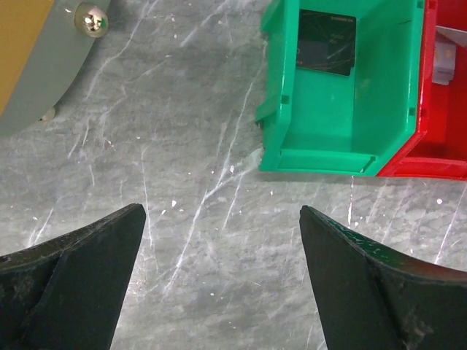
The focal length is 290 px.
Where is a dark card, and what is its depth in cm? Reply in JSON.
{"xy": [326, 34], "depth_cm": 29.7}
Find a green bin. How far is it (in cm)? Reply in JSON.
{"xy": [328, 122], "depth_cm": 30.6}
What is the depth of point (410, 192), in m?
0.329
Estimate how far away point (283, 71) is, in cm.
21.3
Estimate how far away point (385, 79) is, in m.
0.261
